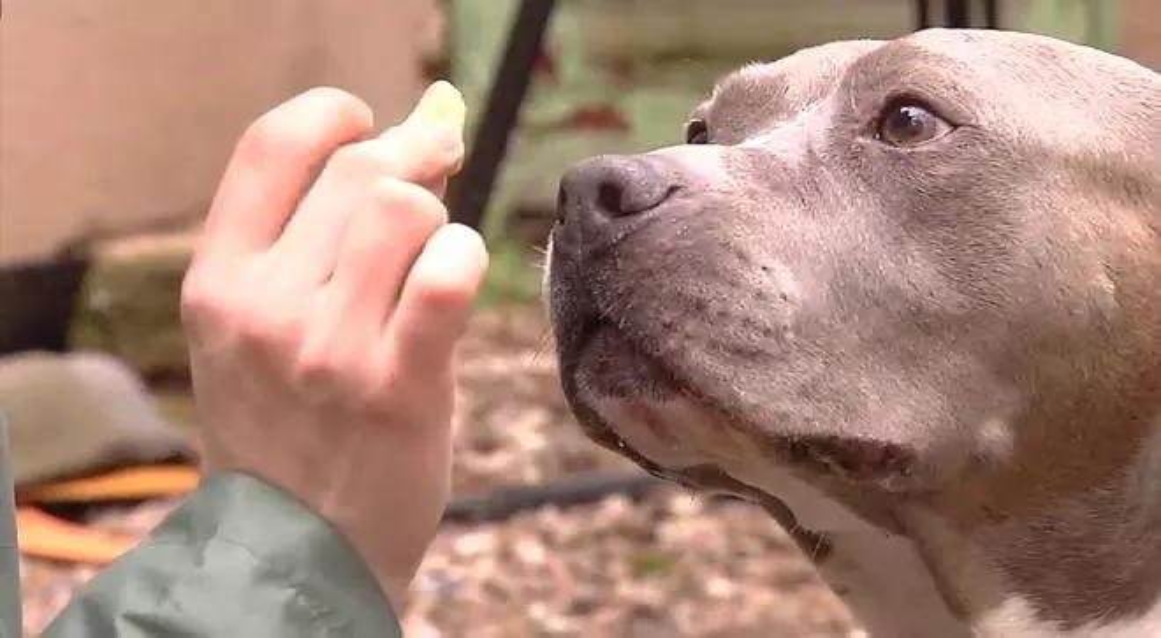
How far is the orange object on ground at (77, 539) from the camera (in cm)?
226.4
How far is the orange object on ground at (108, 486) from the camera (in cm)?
248.8
